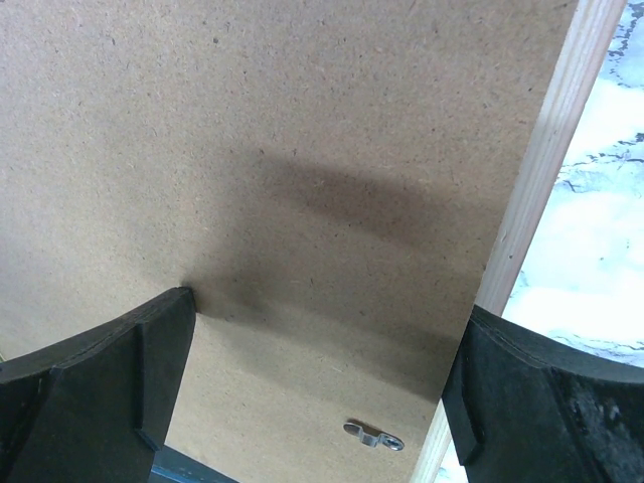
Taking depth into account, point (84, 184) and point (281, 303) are eighty-two millimetres apart.
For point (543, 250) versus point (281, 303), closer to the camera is point (281, 303).
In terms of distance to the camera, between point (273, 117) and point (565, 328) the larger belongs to point (565, 328).
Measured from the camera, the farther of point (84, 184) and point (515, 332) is point (84, 184).
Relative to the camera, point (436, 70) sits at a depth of eighty-one millimetres.
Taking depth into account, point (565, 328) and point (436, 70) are one hundred thirty-six millimetres apart.
